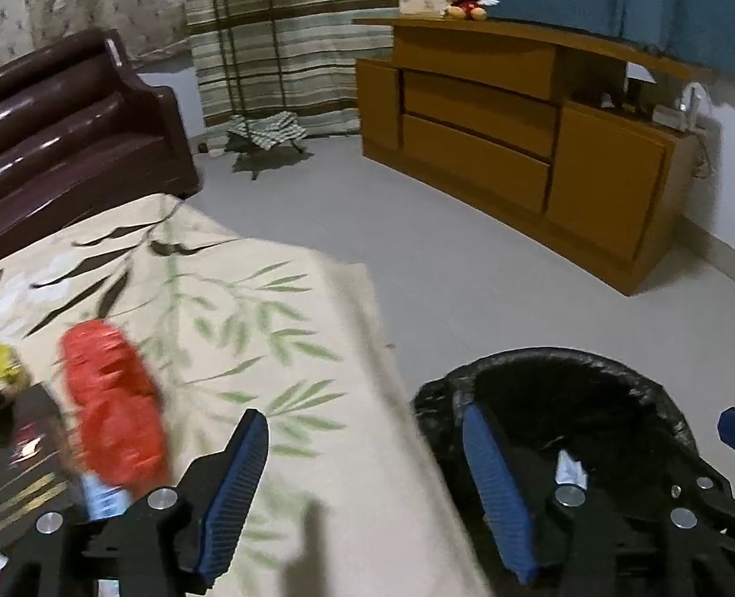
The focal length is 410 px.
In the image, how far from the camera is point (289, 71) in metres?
1.850

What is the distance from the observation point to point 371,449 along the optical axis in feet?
0.526

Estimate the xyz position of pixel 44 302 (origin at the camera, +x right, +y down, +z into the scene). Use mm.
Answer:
(-280, 0, 277)

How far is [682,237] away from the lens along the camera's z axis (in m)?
1.243

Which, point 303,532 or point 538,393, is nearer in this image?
point 303,532

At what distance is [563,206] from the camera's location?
112.1 cm

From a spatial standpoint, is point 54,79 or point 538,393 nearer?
point 538,393

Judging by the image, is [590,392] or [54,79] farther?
[54,79]

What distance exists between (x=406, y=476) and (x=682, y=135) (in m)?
1.158

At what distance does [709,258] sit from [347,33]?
1.926 metres

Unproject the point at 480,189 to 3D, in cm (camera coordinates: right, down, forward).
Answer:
(40.3, -39.0, 140.0)

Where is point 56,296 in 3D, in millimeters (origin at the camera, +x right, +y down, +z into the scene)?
(-268, -5, 281)

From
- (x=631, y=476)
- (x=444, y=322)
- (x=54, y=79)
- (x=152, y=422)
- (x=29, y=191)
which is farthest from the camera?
(x=54, y=79)

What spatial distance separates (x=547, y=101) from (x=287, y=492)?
118.1cm

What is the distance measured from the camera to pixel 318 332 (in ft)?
0.700

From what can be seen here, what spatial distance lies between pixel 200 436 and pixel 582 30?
170.6 cm

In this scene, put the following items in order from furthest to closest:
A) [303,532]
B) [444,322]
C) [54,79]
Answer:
1. [54,79]
2. [444,322]
3. [303,532]

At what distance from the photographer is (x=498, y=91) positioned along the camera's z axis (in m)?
1.108

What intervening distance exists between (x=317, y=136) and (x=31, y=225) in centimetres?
153.5

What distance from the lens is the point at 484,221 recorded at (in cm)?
140.5

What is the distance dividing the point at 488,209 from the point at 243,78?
1.374m

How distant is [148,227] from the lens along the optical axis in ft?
1.194

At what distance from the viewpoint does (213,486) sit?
0.079 meters
